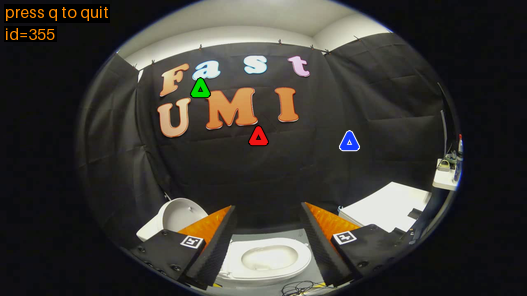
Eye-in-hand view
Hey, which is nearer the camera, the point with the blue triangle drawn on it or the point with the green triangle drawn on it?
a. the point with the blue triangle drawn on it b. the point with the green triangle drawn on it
b. the point with the green triangle drawn on it
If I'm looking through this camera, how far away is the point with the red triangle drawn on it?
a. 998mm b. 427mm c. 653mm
a. 998mm
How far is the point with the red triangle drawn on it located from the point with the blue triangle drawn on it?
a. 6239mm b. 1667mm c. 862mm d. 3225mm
c. 862mm
